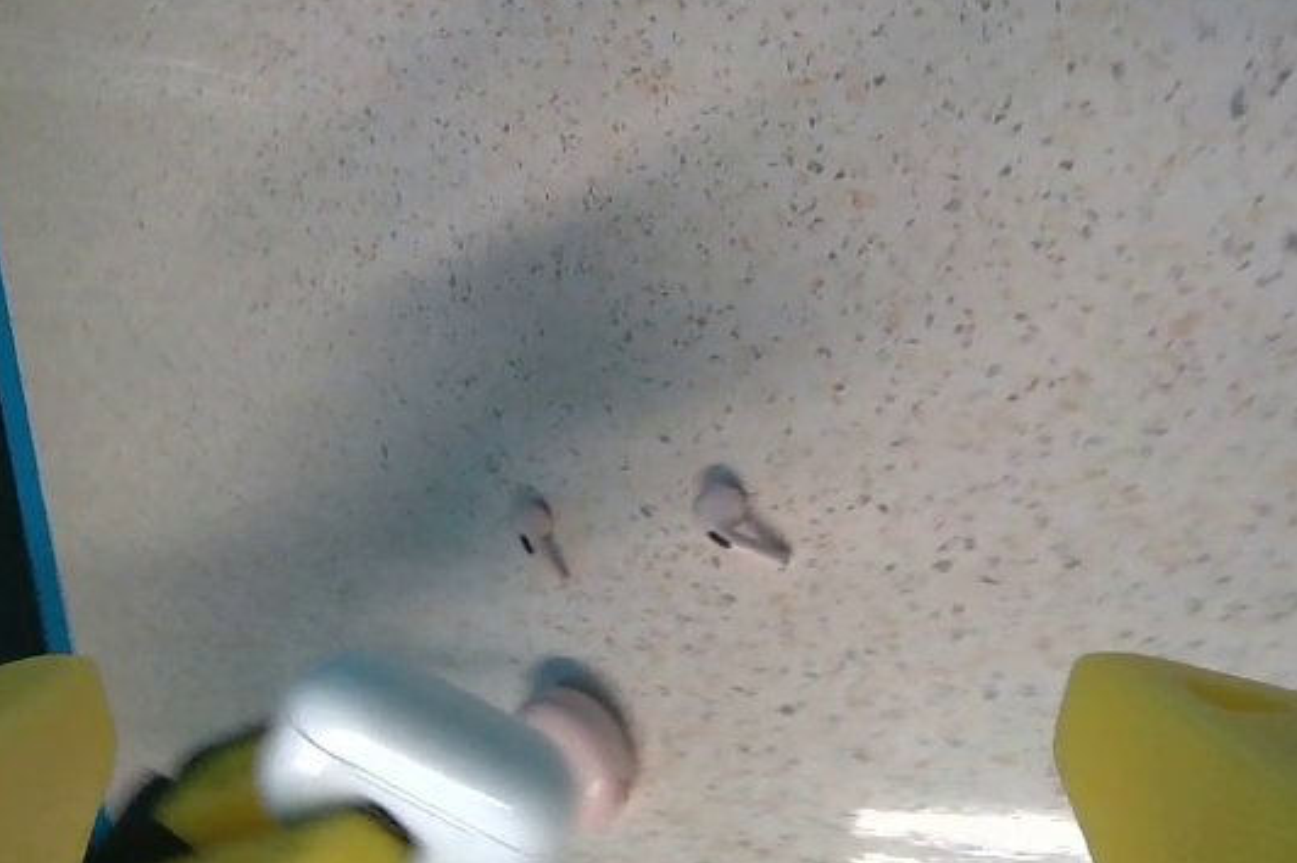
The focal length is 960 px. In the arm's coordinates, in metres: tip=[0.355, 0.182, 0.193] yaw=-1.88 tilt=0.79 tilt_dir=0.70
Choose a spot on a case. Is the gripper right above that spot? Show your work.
Case: pixel (422, 774)
Going straight down, the gripper lands at: (1071, 443)
Offset right in the picture: about -0.072 m
Offset up in the picture: about -0.048 m
Picture right, in the arm's axes = (cos(yaw), sin(yaw)) = (cos(-1.88), sin(-1.88)) = (-0.304, -0.953)
Picture up, in the arm's axes = (-sin(yaw), cos(yaw)) = (0.953, -0.304)
Move = offset right * picture right + offset up * picture up = -0.072 * (-0.304, -0.953) + (-0.048) * (0.953, -0.304) = (-0.024, 0.083) m
Goal = tip + move = (0.355, 0.182) + (-0.024, 0.083) = (0.331, 0.265) m
Distance to move = sqrt((-0.024)^2 + 0.083^2) = 0.086 m
Lined up (within 0.02 m)? 0.086 >= 0.02, so no
